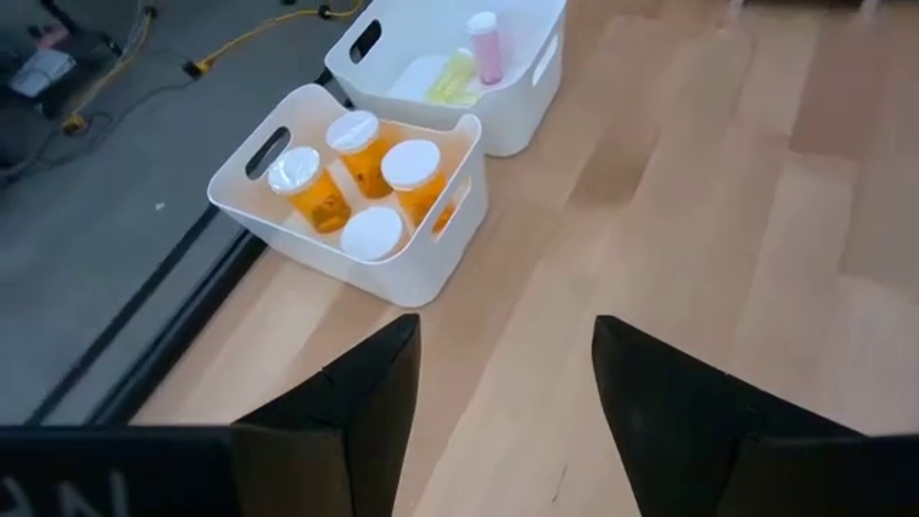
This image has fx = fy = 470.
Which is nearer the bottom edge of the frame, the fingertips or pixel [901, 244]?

the fingertips

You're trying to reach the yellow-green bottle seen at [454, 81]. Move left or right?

left

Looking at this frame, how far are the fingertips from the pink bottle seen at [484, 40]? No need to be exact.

40 cm

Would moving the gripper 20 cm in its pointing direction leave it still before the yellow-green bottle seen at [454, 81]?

yes

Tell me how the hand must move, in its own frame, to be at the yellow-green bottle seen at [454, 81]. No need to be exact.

left 2 cm, up 7 cm, forward 43 cm

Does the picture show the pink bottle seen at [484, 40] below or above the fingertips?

above

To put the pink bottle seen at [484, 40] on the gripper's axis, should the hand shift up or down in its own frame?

up

